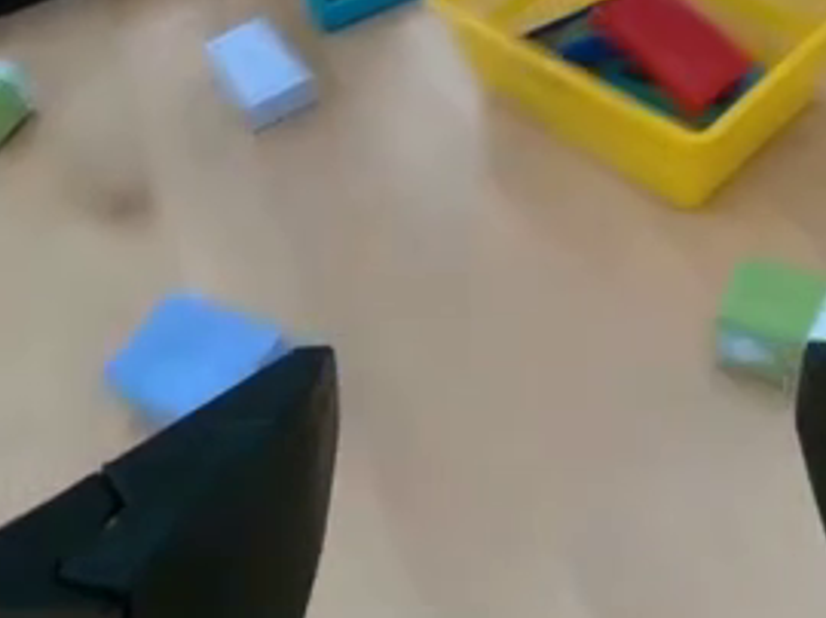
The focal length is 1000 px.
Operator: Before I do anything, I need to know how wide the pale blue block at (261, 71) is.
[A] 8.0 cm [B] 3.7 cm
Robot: B
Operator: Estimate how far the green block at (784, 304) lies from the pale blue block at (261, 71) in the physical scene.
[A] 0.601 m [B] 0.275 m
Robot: B
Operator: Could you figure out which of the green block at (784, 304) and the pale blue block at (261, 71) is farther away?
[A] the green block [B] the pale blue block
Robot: B
